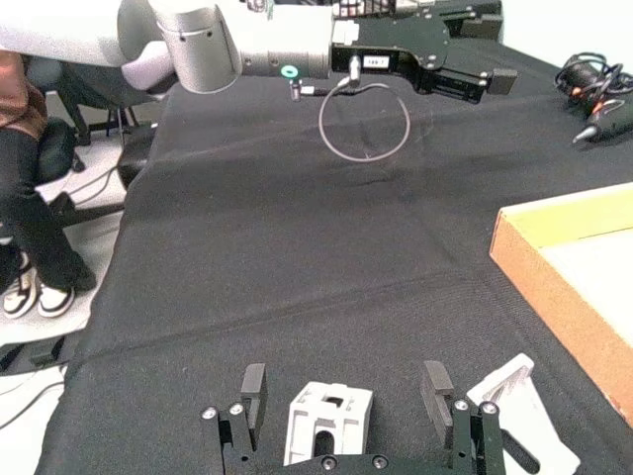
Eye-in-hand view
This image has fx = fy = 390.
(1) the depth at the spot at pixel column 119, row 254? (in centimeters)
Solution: 32.0 cm
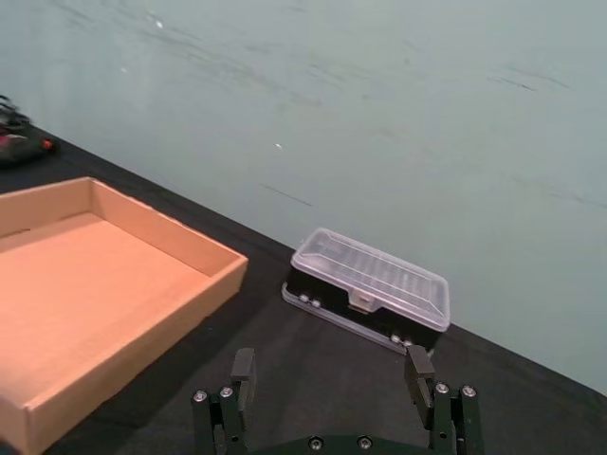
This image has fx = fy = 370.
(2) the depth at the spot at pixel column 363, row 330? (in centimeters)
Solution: 35.6 cm
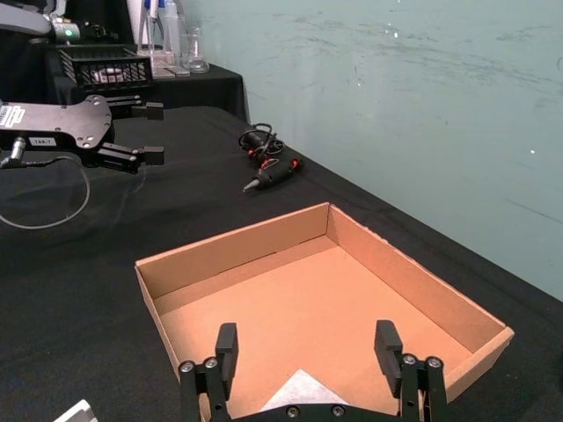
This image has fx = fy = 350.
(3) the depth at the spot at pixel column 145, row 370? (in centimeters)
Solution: 24.1 cm
